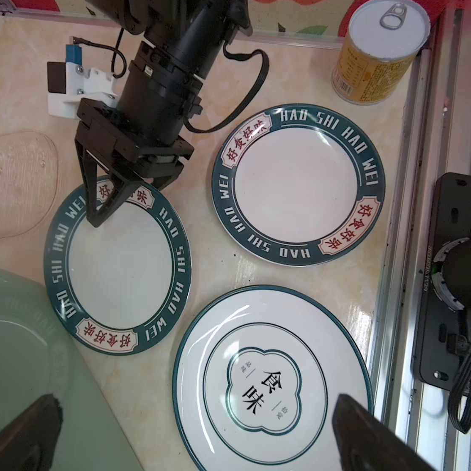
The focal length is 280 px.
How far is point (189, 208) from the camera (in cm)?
34.2
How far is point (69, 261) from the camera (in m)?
0.342
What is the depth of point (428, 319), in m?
0.266
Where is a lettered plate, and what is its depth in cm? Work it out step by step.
Location: (118, 267)
Endpoints: (44, 271), (190, 269)
Size in the image = sqrt((190 - 44)^2 + (271 - 269)^2) = 146 px
True size ≈ 17.5 cm
Depth = focal length * true size / size in the image = 280 * 17.5 / 146 = 33.6 cm
